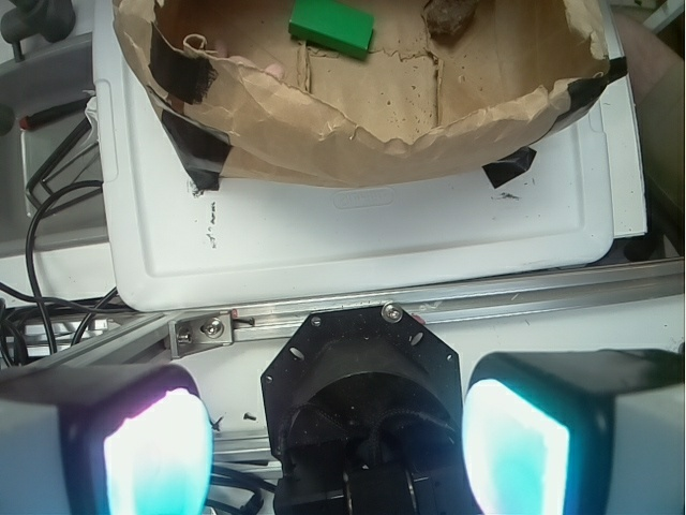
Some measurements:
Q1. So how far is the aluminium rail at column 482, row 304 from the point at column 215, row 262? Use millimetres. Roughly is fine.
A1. roughly 209 millimetres

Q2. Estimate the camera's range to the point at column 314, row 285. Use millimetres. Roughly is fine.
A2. roughly 270 millimetres

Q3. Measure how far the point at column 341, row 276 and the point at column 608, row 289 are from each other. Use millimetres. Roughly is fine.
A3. roughly 220 millimetres

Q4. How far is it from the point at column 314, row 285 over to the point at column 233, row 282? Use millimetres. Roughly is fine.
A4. roughly 62 millimetres

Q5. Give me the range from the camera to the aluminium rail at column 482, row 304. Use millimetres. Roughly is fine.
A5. roughly 274 millimetres

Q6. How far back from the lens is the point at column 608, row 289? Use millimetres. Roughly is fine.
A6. roughly 275 millimetres

